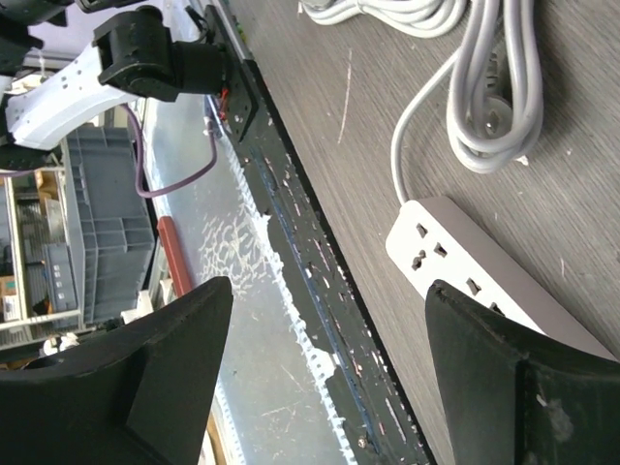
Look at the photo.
To bring the tool in line with the white power strip, nudge it right.
From the lens, the white power strip is about 26.2cm away.
